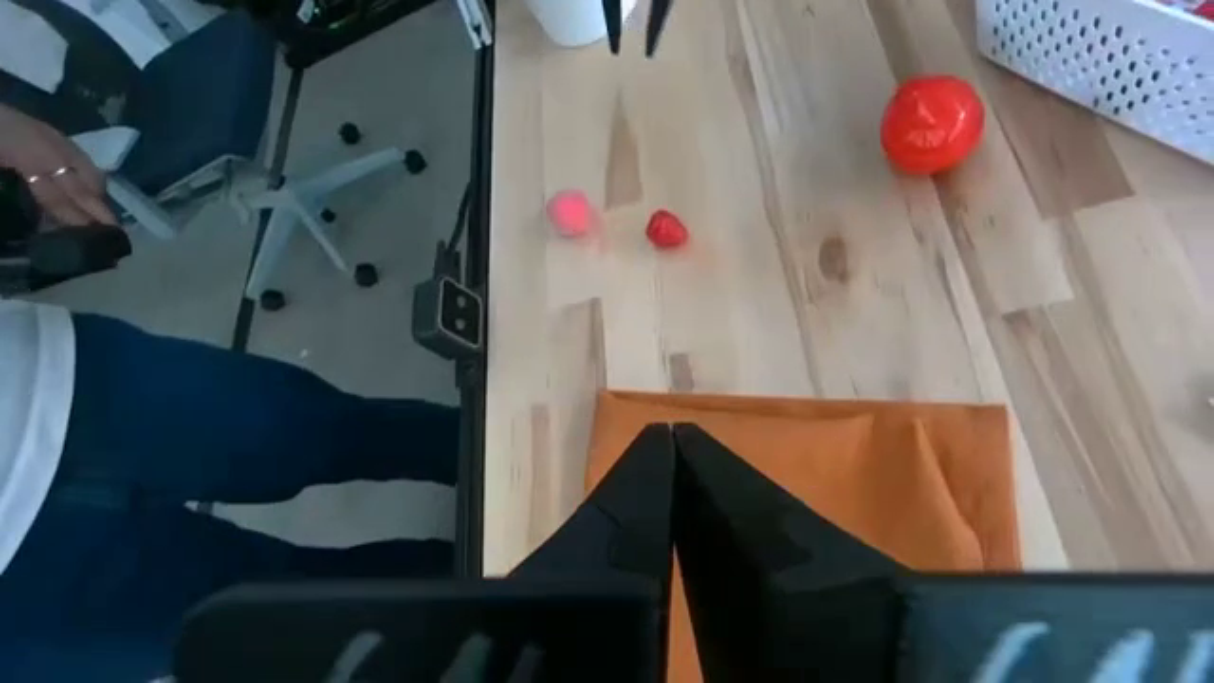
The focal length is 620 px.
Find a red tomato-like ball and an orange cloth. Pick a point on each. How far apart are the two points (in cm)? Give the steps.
Red tomato-like ball: at (934, 122), depth ≈ 34.1 cm
Orange cloth: at (896, 467), depth ≈ 30.7 cm
Difference in the image plane ≈ 18.9 cm
Depth difference = 34.1 - 30.7 = 3.4 cm
Total distance = √(difference in the image plane² + depth difference²) = √(18.9² + 3.4²) = 19.2 cm
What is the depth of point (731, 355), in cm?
37.9
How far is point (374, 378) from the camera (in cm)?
168.7
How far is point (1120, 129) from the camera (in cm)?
33.7
